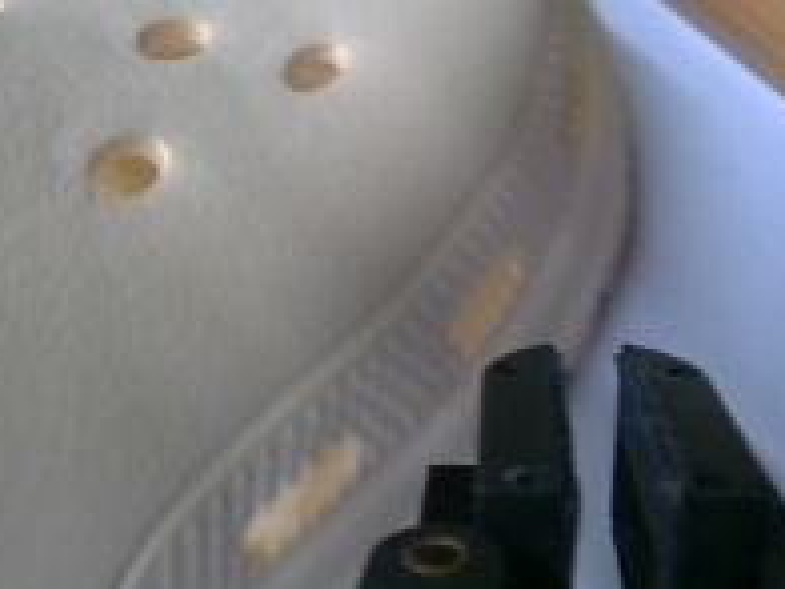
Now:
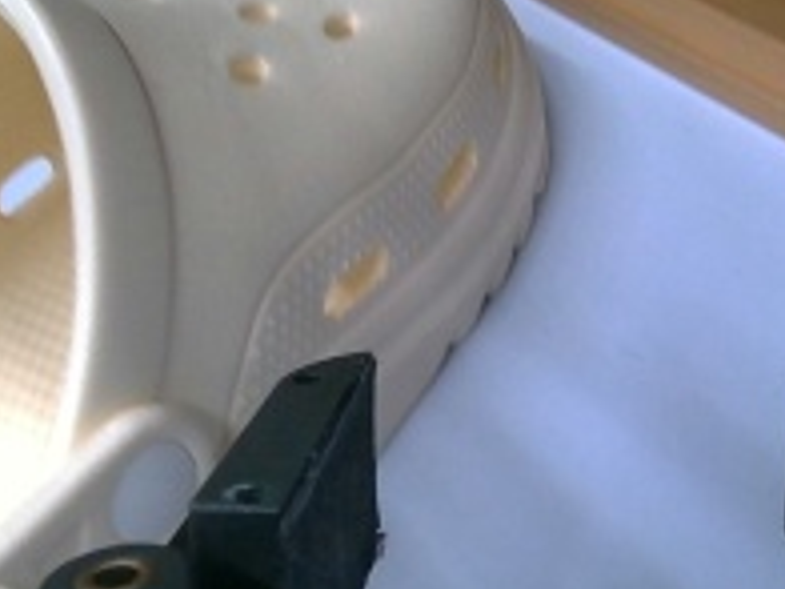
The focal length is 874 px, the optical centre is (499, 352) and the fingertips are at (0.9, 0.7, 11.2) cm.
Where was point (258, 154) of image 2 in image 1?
[127, 334]
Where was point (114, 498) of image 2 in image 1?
out of view
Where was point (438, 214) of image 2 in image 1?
[450, 363]
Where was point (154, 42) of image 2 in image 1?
out of view
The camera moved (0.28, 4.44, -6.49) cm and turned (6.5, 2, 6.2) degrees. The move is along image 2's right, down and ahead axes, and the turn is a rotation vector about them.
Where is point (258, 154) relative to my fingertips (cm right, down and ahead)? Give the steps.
In image 1: (127, 334)
Lens distortion: small
Corrected for the turn = (127, 334) rotated by (-6.5, -2, -6.2) degrees = (93, 477)
Parallax in y = 477 - 154 = 323 px
Pixels from centre = 477 - 352 = 125 px
Depth = (focal length * move down - pixels from centre * move ahead) / parallax = (874 * 4.44 - 125 * (-6.49)) / 323 = (3880.56 - (-811.25)) / 323 = 4691.81 / 323 = 14.5 cm
Right of the camera = (x - centre x) * depth / focal length = (258 - 499) * 14.5 / 874 = -4.0 cm
Down from the camera = (y - centre y) * depth / focal length = (154 - 352) * 14.5 / 874 = -3.3 cm
Offset = (right, down, depth) - fingertips = (-4.0, -3.3, 14.5) - (0.9, 0.7, 11.2) = (-4.9, -4.0, 3.3) cm
Is that point where the fingertips would close? no
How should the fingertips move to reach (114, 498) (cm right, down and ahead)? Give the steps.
In image 1: out of view, so can't triangulate
Estimated depth: about 12.3 cm
Right of the camera = (x - centre x) * depth / focal length = (114 - 499) * 12.3 / 874 = -5.4 cm
Down from the camera = (y - centre y) * depth / focal length = (498 - 352) * 12.3 / 874 = 2.1 cm
Offset = (right, down, depth) - fingertips = (-5.4, 2.1, 12.3) - (0.9, 0.7, 11.2) = (-6.3, 1.4, 1.1) cm
Is that point where the fingertips would close? no
